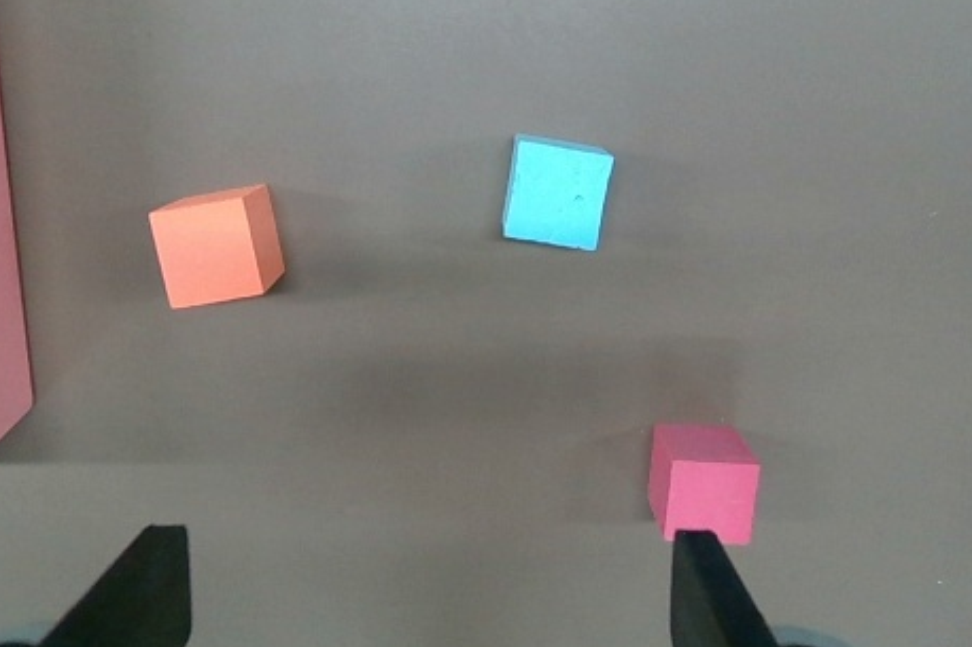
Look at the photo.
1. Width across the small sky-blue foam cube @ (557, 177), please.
2.3 in
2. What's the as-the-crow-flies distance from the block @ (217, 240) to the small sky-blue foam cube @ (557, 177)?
8.3 in
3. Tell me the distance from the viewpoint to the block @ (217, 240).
19.7 in
